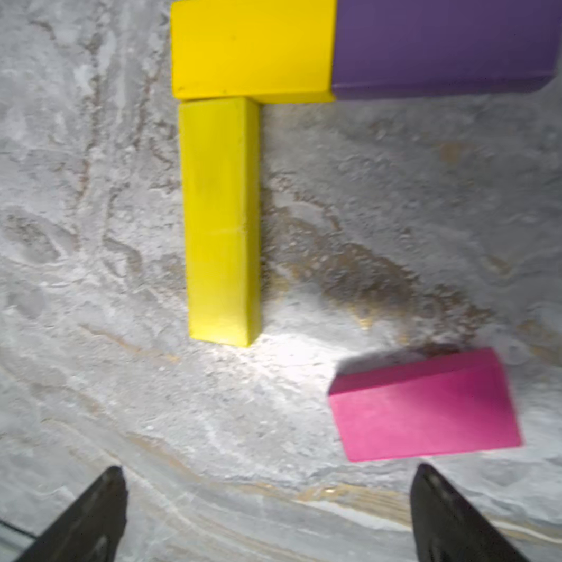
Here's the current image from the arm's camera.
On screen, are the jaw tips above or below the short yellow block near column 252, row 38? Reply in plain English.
The jaw tips appear below the short yellow block near column 252, row 38 in the frame.
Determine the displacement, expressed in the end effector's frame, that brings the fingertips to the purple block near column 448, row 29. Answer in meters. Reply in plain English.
The hand-frame displacement from the fingertips to the purple block near column 448, row 29 is 0.049 m to the right, 0.103 m up and 0.059 m forward.
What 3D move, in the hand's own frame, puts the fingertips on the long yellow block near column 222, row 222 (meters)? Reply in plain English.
The hand-frame displacement from the fingertips to the long yellow block near column 222, row 222 is 0.021 m to the left, 0.046 m up and 0.074 m forward.
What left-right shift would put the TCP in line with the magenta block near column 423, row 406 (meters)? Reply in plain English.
The side offset from the fingertips to the magenta block near column 423, row 406 works out to 0.053 m to the right.
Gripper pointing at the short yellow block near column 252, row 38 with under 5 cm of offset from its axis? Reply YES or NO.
NO
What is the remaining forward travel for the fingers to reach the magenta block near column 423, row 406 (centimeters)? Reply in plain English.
The approach-axis offset between the TCP and the magenta block near column 423, row 406 is 3.2 cm.
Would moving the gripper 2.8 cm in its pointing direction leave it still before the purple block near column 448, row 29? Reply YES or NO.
YES
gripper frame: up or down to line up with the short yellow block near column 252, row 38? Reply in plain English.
In the gripper's frame, the vertical direction toward the short yellow block near column 252, row 38 is up.
